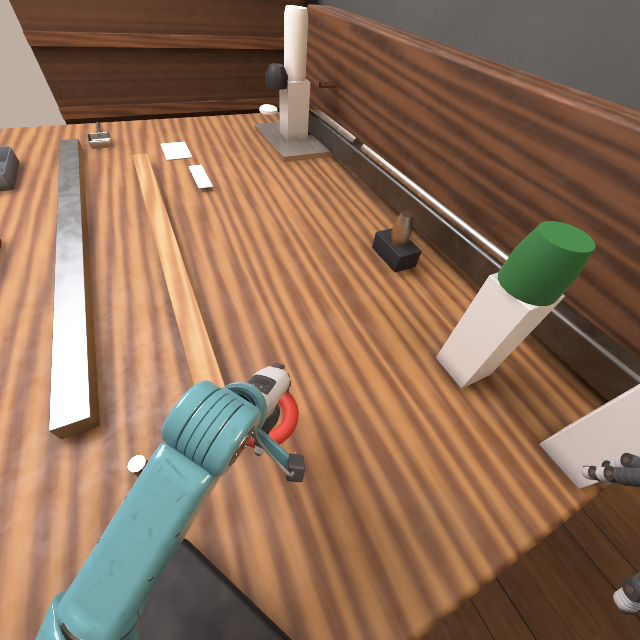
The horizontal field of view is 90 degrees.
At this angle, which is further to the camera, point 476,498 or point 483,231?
point 483,231

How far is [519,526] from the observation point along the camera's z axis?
536 mm

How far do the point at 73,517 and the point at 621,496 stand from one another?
1991 millimetres

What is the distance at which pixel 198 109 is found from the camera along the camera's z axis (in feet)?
7.547

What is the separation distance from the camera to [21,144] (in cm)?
125.6

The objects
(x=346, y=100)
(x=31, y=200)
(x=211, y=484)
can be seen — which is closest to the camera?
(x=211, y=484)

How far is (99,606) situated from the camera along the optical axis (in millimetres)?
259

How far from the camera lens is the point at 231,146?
1.416m

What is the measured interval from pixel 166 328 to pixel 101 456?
0.946 feet

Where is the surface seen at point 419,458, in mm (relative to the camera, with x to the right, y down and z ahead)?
(187, 260, 595)

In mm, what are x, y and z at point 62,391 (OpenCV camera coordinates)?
(-469, 130, 578)

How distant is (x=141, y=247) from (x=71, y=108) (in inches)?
74.16

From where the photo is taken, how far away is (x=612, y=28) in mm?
945

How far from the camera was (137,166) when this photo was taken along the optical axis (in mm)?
1162

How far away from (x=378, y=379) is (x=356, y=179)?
3.092 ft

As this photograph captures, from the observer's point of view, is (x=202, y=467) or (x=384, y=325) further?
(x=384, y=325)

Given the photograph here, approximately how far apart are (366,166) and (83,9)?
1952mm

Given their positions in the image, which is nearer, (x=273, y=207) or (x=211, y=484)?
(x=211, y=484)

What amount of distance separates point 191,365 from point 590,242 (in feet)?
2.343

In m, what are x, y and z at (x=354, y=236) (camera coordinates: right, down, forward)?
(0.114, -0.276, 1.047)

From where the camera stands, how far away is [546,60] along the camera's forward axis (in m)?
1.112

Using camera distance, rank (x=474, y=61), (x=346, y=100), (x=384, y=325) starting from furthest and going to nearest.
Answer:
(x=346, y=100) → (x=474, y=61) → (x=384, y=325)

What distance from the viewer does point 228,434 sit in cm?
27.2
